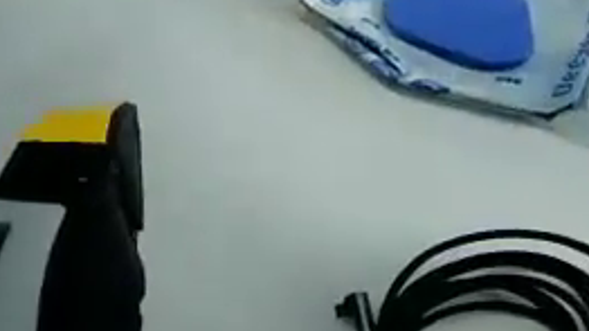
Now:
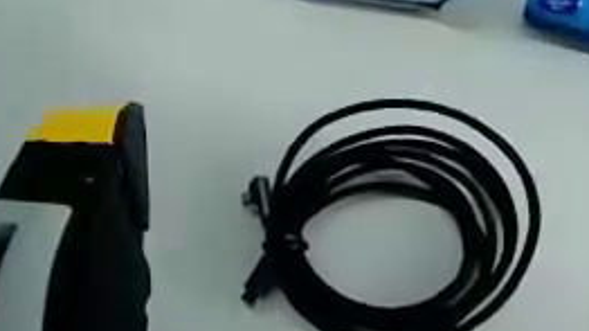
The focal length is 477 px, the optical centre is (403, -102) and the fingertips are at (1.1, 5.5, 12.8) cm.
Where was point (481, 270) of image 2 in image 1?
out of view
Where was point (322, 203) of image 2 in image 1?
[426, 322]
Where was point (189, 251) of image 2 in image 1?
out of view
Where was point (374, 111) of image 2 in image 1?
[495, 239]
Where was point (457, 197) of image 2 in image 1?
[565, 319]
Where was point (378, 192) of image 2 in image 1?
[483, 310]
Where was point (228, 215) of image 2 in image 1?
[321, 325]
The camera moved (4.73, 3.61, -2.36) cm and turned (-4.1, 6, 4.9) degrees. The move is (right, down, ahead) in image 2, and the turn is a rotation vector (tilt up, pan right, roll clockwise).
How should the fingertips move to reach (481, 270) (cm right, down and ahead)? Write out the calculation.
Same point in image 1: out of view, so can't triangulate
Depth by eye ≈ 15.6 cm
Right of the camera ≈ 3.3 cm
Down from the camera ≈ 15.9 cm
Offset = (right, down, depth) − fingertips = (3.3, 15.9, 15.6) − (1.1, 5.5, 12.8) = (2.2, 10.4, 2.8) cm
Would closing now pinch that exact spot? no
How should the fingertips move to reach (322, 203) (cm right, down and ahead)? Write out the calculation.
Same point in image 1: (426, 322)
Lens distortion: too large to triangulate
Depth by eye ≈ 18.9 cm
Right of the camera ≈ -3.8 cm
Down from the camera ≈ 14.4 cm
Offset = (right, down, depth) − fingertips = (-3.8, 14.4, 18.9) − (1.1, 5.5, 12.8) = (-4.9, 8.9, 6.1) cm
Would closing now pinch that exact spot? no
